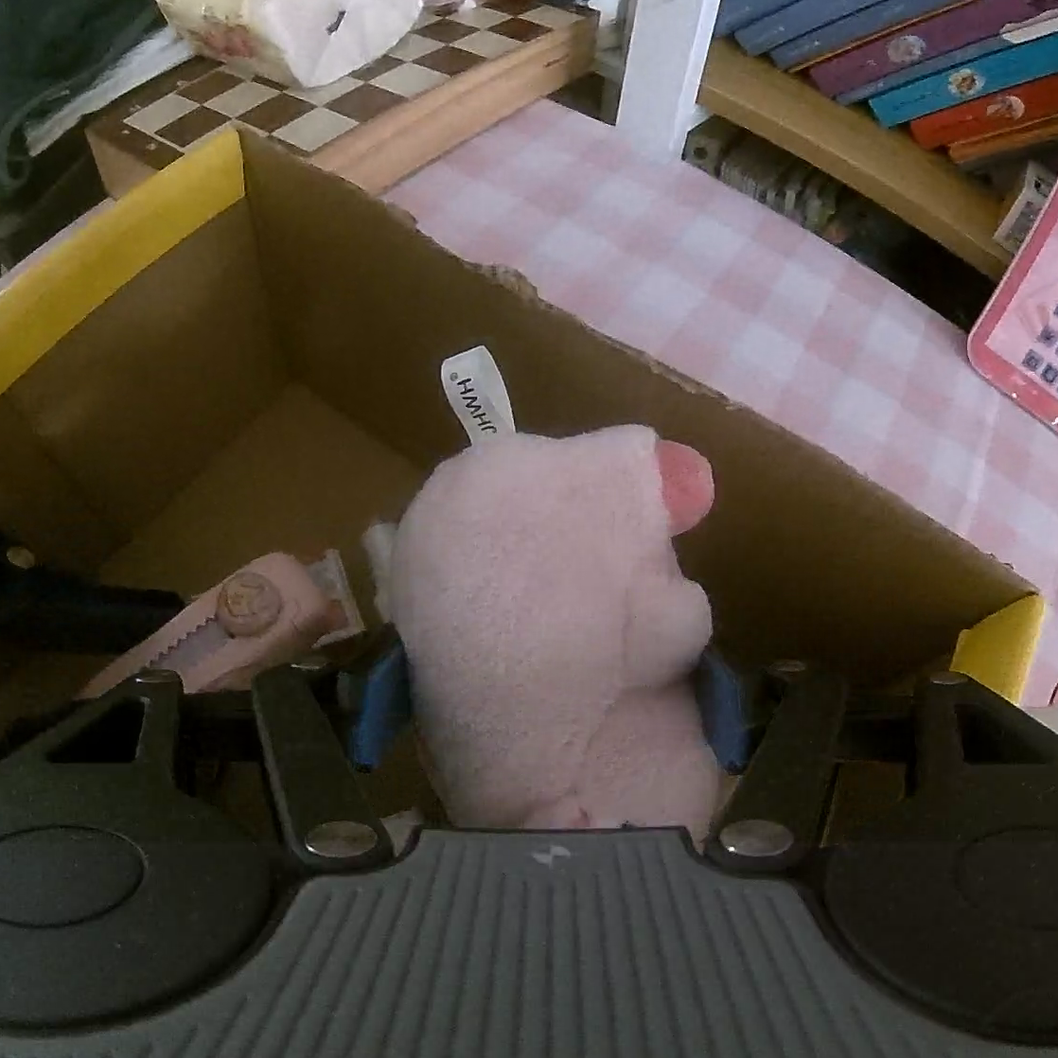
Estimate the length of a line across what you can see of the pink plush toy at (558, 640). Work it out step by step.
Real span ~ 5.3 cm
Opposite edges: (406, 661), (713, 620)
Span in the image = sqrt((713 - 406)**2 + (661 - 620)**2) = 310 px
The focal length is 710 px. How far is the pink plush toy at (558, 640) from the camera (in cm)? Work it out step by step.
Depth = focal length * real span / span in the image = 710 * 5.3 / 310 = 12.1 cm
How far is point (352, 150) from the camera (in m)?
0.296
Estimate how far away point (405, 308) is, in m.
0.180
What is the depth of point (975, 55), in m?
0.292
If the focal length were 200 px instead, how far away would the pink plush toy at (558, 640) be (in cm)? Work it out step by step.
Depth = focal length * real span / span in the image = 200 * 5.3 / 310 = 3.4 cm
